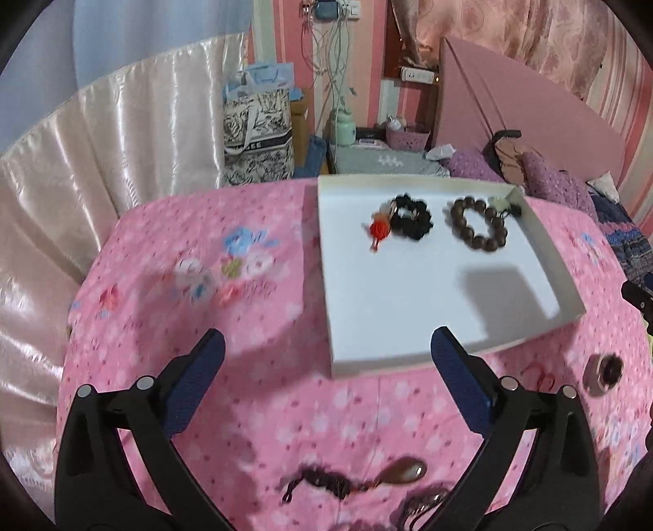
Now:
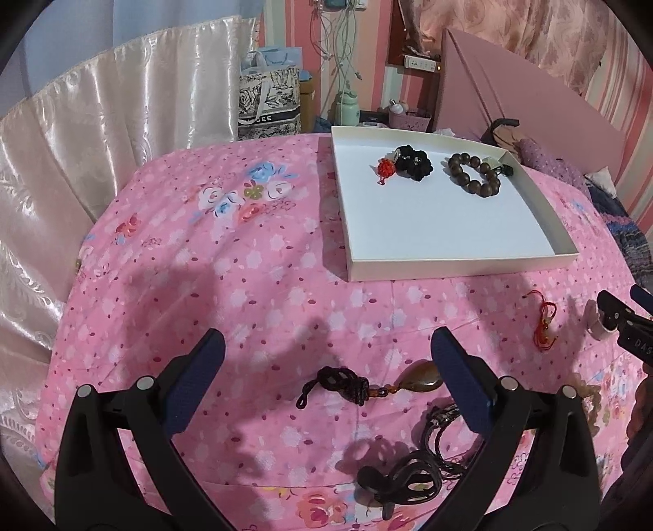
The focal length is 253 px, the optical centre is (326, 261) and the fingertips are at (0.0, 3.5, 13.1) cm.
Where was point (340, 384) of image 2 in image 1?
[322, 485]
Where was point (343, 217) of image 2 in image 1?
[326, 311]
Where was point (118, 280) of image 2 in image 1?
[106, 363]
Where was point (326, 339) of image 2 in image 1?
[310, 440]
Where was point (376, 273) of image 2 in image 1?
[361, 372]
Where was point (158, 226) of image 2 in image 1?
[138, 303]
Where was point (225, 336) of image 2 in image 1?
[213, 433]
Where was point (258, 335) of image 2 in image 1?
[243, 436]
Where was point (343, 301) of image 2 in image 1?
[327, 402]
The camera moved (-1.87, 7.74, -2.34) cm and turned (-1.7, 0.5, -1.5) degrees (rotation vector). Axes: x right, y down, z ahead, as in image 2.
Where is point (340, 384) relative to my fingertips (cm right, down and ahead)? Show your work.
Match in image 1: (322, 485)
Lens distortion: too large to triangulate
Depth by eye ≈ 16.3 cm
Right of the camera ≈ 1.0 cm
Down from the camera ≈ 8.7 cm
From the fingertips = (right, down, depth) - fingertips = (1.0, 8.7, 16.3) - (0.0, 3.5, 13.1) = (1.0, 5.2, 3.2) cm
Would closing now pinch that exact spot? no
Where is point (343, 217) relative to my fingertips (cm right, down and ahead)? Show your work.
Match in image 1: (326, 311)
Lens distortion: small
Corrected for the turn = (326, 311) rotated by (1.7, -0.5, 1.5) degrees = (323, 303)
Shift in y = 303 - 217 = 86 px
Pixels from centre = 303 - 261 = 42 px
Depth = (focal length × move down - pixels from centre × move ahead) / shift = (253 × 7.74 - 42 × (-2.34)) / 86 = (1958.22 - (-98.28)) / 86 = 2056.5 / 86 = 23.9 cm
Right of the camera = (x - centre x) × depth / focal length = (343 - 326) × 23.9 / 253 = 1.6 cm
Down from the camera = (y - centre y) × depth / focal length = (217 - 261) × 23.9 / 253 = -4.2 cm
From the fingertips = (right, down, depth) - fingertips = (1.6, -4.2, 23.9) - (0.0, 3.5, 13.1) = (1.6, -7.7, 10.8) cm
Would closing now pinch that exact spot? no
